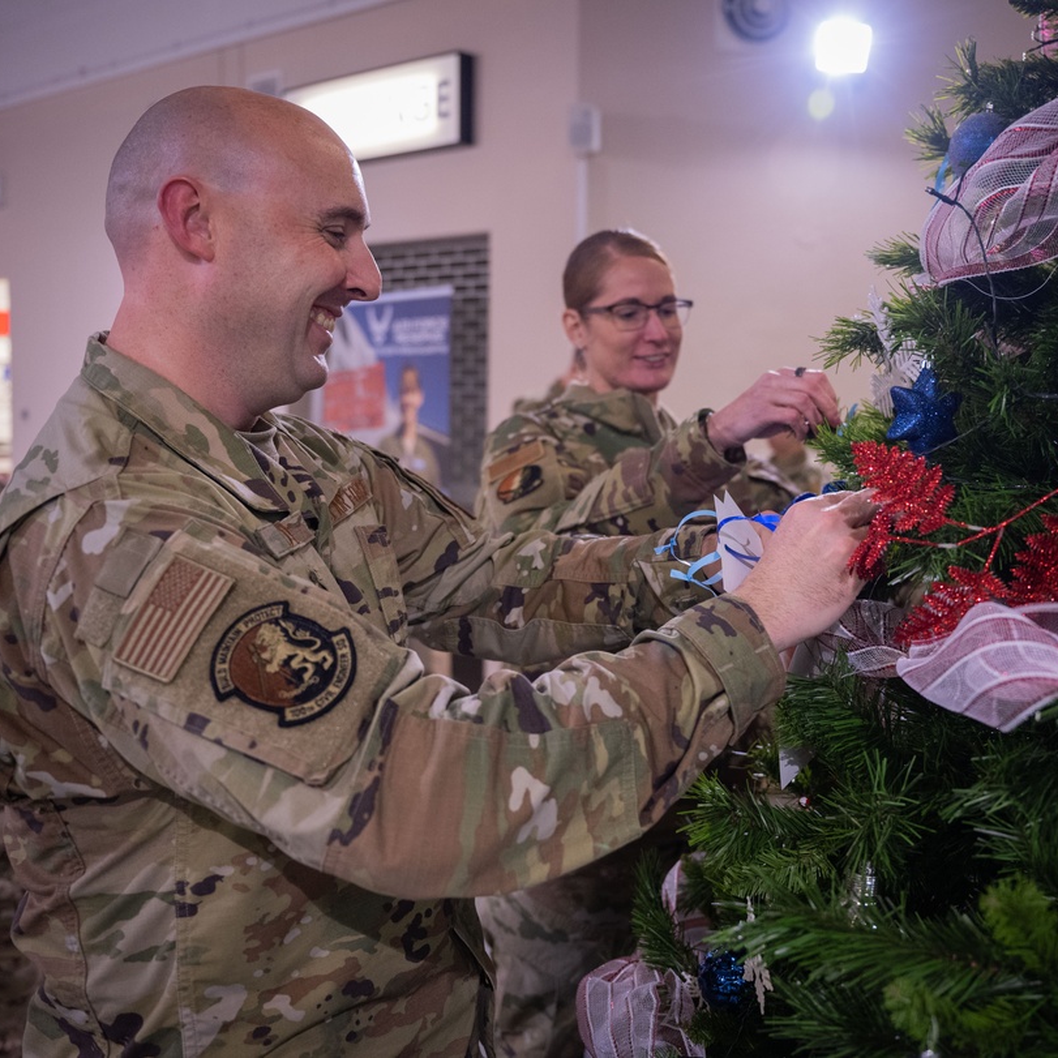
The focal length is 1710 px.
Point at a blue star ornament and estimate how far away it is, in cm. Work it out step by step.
Position in the image: (922, 414)
Opposite edges: (919, 454), (928, 368)
Apparent size = sqrt((928 - 919)^2 + (454 - 368)^2) = 86 px
Actual size: about 8.7 cm
Distance from the camera = focal length * actual size / apparent size = 1710 * 8.7 / 86 = 173.0 cm
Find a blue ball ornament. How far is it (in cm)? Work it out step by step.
Position in the image: (969, 144)
Opposite edges: (936, 189), (996, 112)
Apparent size = sqrt((996 - 936)^2 + (189 - 112)^2) = 98 px
Actual size: about 10.1 cm
Distance from the camera = focal length * actual size / apparent size = 1710 * 10.1 / 98 = 176.2 cm
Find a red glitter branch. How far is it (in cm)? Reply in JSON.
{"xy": [1037, 556], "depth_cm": 155.3}
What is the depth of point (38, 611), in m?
1.71
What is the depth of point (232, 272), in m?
1.93
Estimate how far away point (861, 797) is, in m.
1.67
